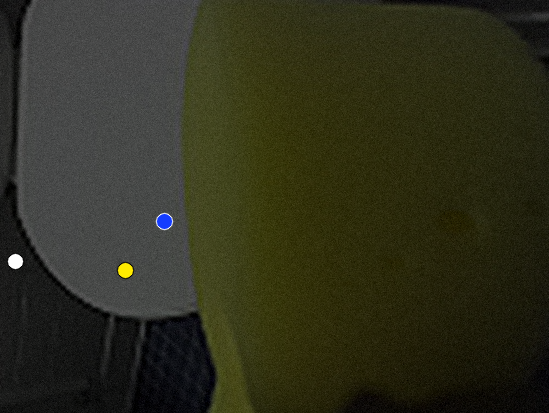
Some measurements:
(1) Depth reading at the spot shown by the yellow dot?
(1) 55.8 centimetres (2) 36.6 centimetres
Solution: (2)
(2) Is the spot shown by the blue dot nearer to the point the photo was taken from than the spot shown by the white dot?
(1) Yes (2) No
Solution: (1)
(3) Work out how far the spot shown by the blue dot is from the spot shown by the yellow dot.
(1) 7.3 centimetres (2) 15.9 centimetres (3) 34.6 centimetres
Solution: (1)
